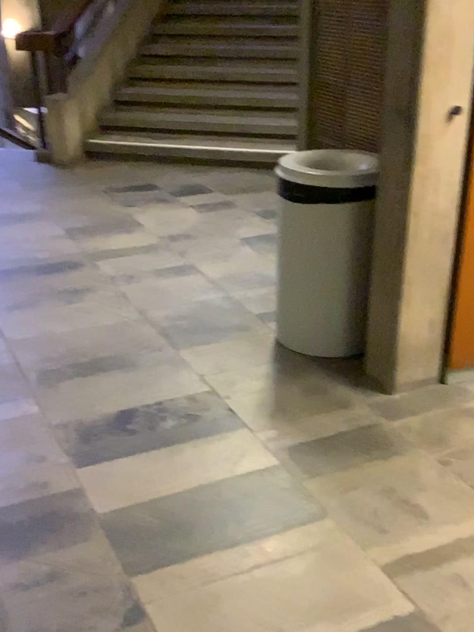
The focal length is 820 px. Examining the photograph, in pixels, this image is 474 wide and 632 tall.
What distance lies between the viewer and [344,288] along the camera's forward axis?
10.3 feet

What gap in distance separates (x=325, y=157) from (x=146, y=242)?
154 centimetres

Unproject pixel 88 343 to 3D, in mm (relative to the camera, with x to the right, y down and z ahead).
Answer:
(-614, 115, 3418)

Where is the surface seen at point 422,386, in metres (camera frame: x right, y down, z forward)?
(0.68, 0.26, 2.99)

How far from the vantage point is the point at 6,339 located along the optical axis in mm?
3465

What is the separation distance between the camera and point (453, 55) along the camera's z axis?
2.55 meters

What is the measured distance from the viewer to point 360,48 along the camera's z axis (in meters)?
3.49

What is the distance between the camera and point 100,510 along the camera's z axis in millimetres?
2355

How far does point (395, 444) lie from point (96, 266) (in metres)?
2.17

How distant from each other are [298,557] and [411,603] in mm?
324

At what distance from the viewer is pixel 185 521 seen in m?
2.30

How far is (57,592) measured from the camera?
203 cm

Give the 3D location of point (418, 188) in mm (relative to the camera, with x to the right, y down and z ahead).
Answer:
(593, -416, 2698)

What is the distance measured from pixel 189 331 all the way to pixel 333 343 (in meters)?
0.65

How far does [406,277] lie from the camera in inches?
110

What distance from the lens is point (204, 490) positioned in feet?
8.02
